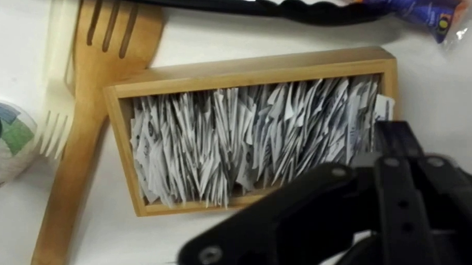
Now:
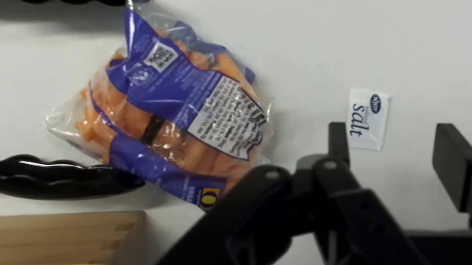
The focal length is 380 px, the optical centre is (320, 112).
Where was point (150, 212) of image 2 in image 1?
[386, 46]
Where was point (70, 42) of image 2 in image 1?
out of view
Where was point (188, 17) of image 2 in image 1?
out of view
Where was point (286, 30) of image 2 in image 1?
out of view
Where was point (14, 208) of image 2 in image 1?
[286, 48]
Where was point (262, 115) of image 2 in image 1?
out of view
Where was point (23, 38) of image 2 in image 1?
out of view
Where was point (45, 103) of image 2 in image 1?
out of view
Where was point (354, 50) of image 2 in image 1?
out of view
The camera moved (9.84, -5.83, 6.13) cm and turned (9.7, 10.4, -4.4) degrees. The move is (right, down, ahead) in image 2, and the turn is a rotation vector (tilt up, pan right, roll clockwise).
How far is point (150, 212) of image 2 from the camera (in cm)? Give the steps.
Match in image 1: (386, 46)
Lens distortion: small
With the camera's turn undone = (386, 46) rotated by (-9.7, -10.4, 4.4) degrees = (318, 114)
Parallax in x = 318 - 150 = 168 px
Pixels from centre = 318 - 320 = -2 px
Depth = (focal length × move right - pixels from centre × move ahead) / parallax = (380 × 9.84 - (-2) × 6.13) / 168 = (3739.2 - (-12.26)) / 168 = 3751.46 / 168 = 22.3 cm
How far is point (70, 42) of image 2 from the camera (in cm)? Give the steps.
Match in image 1: out of view, so can't triangulate
Depth by eye ≈ 20.6 cm
